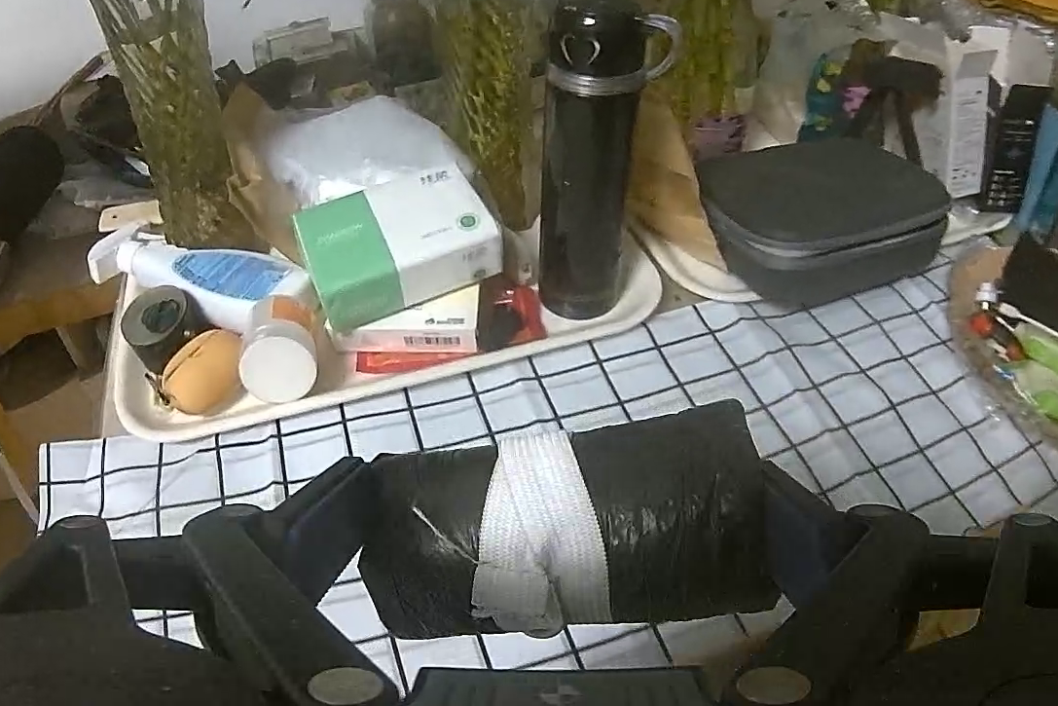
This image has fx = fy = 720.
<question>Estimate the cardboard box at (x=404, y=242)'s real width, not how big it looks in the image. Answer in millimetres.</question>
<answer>130</answer>
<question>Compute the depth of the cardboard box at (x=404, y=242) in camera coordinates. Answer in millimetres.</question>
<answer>488</answer>
